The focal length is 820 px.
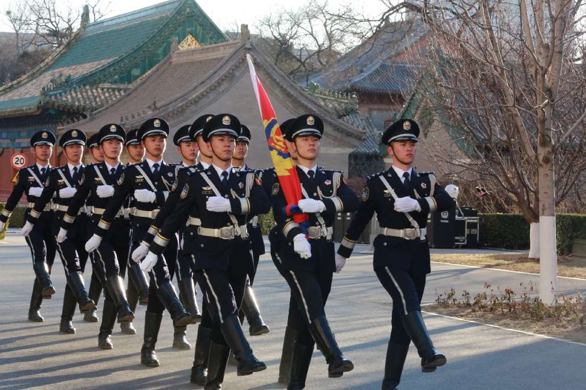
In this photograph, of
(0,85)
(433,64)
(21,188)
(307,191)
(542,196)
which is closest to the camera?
(307,191)

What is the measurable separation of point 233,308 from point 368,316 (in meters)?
4.75

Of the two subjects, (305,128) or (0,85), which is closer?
(305,128)

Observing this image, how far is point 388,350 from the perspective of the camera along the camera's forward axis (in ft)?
21.0

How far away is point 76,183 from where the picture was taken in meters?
10.0

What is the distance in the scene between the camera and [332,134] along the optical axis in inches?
1345

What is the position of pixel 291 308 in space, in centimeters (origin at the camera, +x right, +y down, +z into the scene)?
(-1, 97, 696)

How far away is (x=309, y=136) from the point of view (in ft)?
21.6

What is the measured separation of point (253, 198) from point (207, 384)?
150 centimetres

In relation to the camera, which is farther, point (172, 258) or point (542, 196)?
point (542, 196)

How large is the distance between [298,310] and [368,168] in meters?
33.1

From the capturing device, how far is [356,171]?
39339mm

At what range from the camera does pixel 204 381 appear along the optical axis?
6.94 metres

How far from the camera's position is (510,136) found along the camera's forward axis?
1784 centimetres

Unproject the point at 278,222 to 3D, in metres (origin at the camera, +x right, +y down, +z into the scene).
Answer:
(-0.12, 0.22, 6.55)

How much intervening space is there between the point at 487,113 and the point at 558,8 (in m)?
5.35

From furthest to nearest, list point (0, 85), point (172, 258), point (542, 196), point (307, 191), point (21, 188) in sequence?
point (0, 85) → point (542, 196) → point (21, 188) → point (172, 258) → point (307, 191)

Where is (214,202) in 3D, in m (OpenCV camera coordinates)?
(-0.60, 0.06, 6.26)

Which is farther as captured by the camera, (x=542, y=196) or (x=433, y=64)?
(x=433, y=64)

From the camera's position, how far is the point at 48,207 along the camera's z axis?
32.9ft

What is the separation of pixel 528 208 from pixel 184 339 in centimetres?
1257

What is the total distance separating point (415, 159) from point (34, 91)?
17.3 metres

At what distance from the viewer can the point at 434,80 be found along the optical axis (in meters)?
16.0
